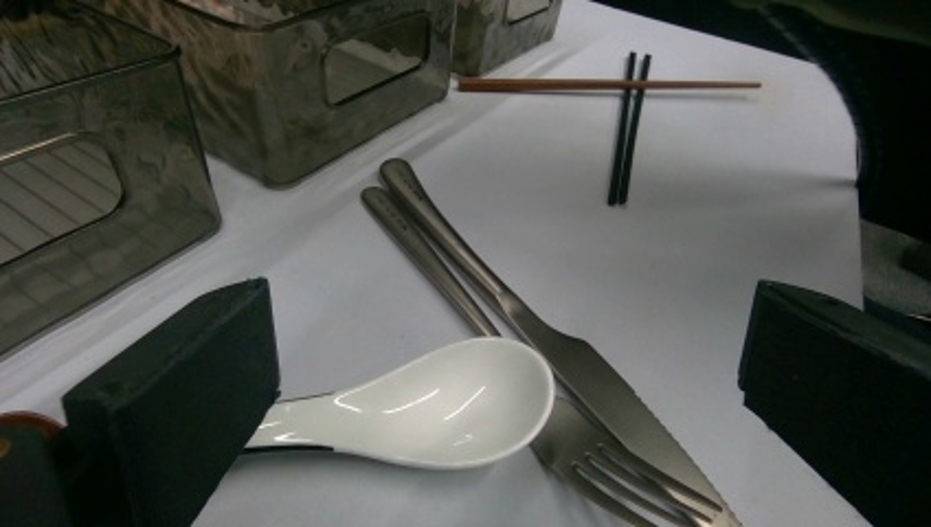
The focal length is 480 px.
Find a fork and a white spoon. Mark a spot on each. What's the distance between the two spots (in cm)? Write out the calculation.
Fork: pixel (609, 477), depth ≈ 14.8 cm
White spoon: pixel (446, 413), depth ≈ 15.2 cm
Gap across the image ≈ 5.4 cm
Depth gap = 15.2 - 14.8 = 0.4 cm
Straight-line distance = sqrt(gap across the image^2 + depth gap^2) = sqrt(5.4^2 + 0.4^2) = 5.4 cm
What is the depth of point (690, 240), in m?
0.249
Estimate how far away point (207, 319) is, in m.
0.070
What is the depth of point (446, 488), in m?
0.145
